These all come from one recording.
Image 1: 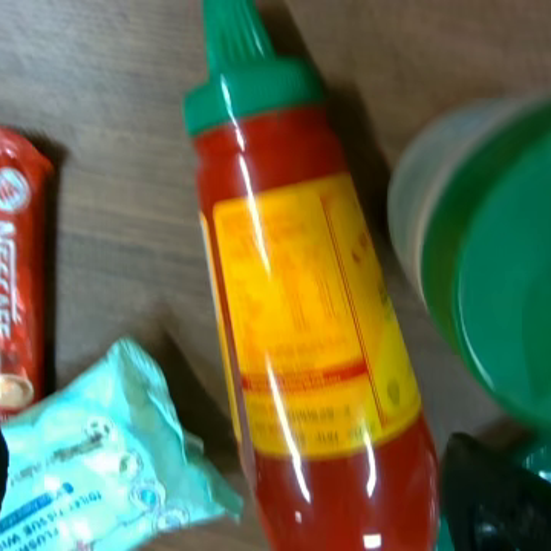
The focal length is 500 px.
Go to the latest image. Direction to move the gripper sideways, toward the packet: left.
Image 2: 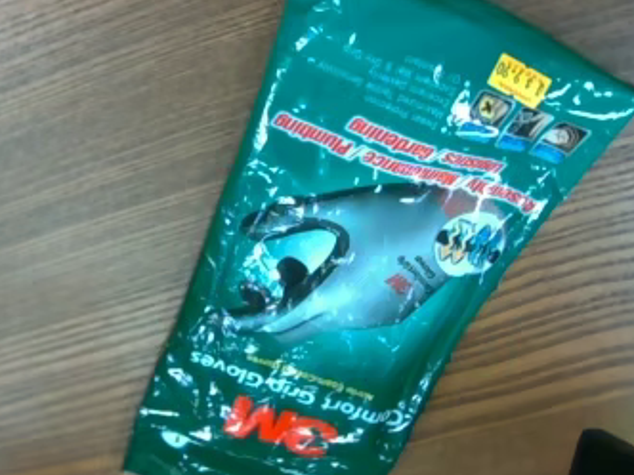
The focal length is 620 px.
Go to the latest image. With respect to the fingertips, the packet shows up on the right side of the frame.
